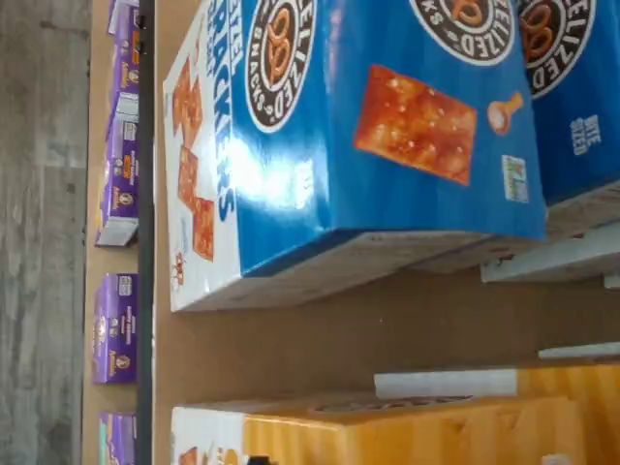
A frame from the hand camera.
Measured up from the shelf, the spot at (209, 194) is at 4 inches.
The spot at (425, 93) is 9 inches above the shelf.
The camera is 13 inches above the shelf.
